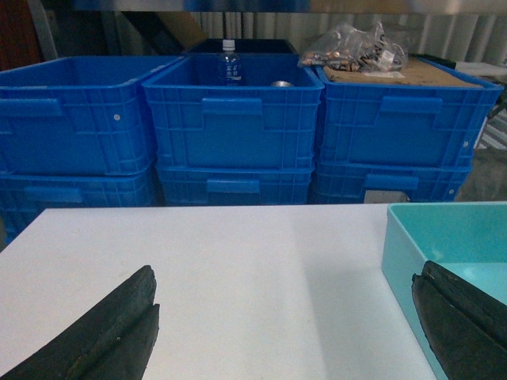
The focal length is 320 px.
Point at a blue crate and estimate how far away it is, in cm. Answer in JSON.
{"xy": [252, 126], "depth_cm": 57.7}
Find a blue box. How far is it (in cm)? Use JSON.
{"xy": [375, 124], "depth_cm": 60.9}
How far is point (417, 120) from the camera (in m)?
0.60
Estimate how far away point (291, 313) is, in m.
0.39
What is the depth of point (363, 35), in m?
0.77
